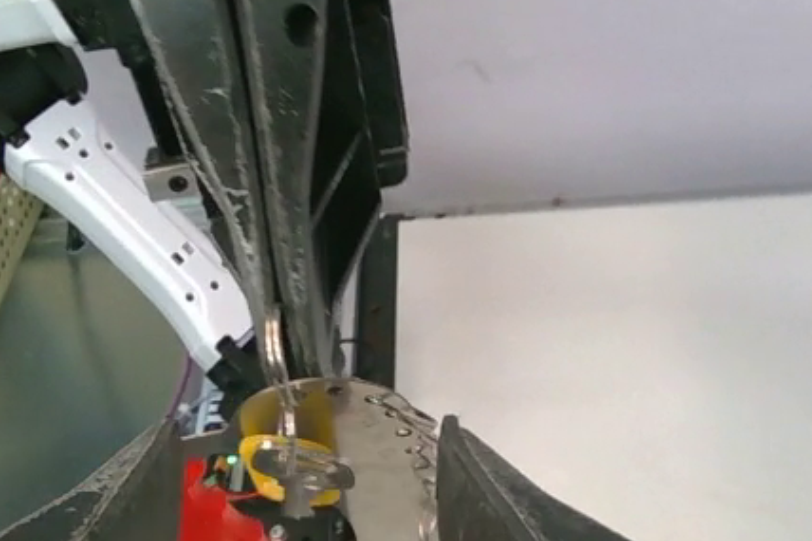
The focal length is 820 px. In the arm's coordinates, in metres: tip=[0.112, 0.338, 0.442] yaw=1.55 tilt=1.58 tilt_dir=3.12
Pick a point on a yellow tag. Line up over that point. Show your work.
Yellow tag: pixel (257, 464)
Where the gripper would land: below the picture
Offset right in the picture ≈ -0.016 m
Offset up in the picture ≈ 0.014 m
Picture right, in the arm's axes = (cos(yaw), sin(yaw)) = (cos(1.55), sin(1.55)) = (0.021, 1.000)
Picture up, in the arm's axes = (-sin(yaw), cos(yaw)) = (-1.000, 0.021)
Move = offset right * picture right + offset up * picture up = -0.016 * (0.021, 1.000) + 0.014 * (-1.000, 0.021) = (-0.014, -0.016) m
Target = tip + move = (0.112, 0.338) + (-0.014, -0.016) = (0.098, 0.322) m
Distance to move = sqrt((-0.014)^2 + (-0.016)^2) = 0.021 m
Lined up before moving (within 0.02 m)? 0.021 >= 0.02, so no
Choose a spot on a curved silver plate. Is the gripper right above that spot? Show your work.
Curved silver plate: pixel (384, 483)
Where the gripper would land: below the picture
Offset right in the picture ≈ 0.011 m
Offset up in the picture ≈ 0.012 m
Picture right, in the arm's axes = (cos(yaw), sin(yaw)) = (cos(1.55), sin(1.55)) = (0.021, 1.000)
Picture up, in the arm's axes = (-sin(yaw), cos(yaw)) = (-1.000, 0.021)
Move = offset right * picture right + offset up * picture up = 0.011 * (0.021, 1.000) + 0.012 * (-1.000, 0.021) = (-0.012, 0.011) m
Target = tip + move = (0.112, 0.338) + (-0.012, 0.011) = (0.100, 0.349) m
Distance to move = sqrt((-0.012)^2 + 0.011^2) = 0.016 m
Lined up (within 0.02 m)? 0.016 < 0.02, so yes
